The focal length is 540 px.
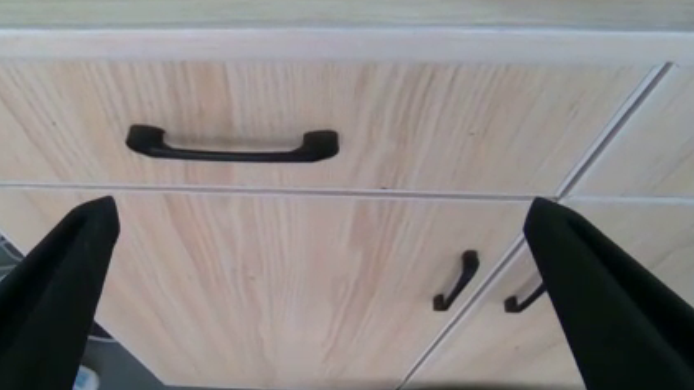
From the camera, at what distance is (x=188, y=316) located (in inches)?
23.96

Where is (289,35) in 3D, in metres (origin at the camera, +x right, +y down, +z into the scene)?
(-0.027, -0.073, 0.255)

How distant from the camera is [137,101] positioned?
291 mm

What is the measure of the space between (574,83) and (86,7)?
0.241 metres

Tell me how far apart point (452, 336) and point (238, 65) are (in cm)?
51.1

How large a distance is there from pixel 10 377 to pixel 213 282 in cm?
46.1

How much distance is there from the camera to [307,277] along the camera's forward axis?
20.12 inches

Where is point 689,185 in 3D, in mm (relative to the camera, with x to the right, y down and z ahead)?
(221, -5, 384)

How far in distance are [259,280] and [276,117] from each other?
0.807 ft

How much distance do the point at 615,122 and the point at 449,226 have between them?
5.58 inches

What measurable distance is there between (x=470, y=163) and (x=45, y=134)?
26.0 centimetres

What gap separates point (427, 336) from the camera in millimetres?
683

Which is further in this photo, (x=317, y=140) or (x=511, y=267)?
(x=511, y=267)

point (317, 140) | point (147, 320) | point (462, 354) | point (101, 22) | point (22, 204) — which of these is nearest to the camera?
point (101, 22)

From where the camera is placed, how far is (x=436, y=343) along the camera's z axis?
707 mm

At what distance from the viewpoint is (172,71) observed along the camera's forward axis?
0.273 metres

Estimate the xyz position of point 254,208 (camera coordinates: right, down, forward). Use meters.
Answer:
(-0.068, 0.010, 0.399)

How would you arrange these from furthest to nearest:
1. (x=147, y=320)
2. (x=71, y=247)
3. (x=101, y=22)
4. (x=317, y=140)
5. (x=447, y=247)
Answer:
(x=147, y=320) > (x=447, y=247) > (x=317, y=140) > (x=101, y=22) > (x=71, y=247)

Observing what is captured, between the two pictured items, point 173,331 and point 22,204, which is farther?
point 173,331

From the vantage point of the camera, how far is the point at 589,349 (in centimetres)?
10.6

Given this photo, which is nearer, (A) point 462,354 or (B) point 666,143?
(B) point 666,143

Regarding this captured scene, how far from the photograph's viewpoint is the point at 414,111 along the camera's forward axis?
0.307 meters

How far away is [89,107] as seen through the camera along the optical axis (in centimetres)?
29.5
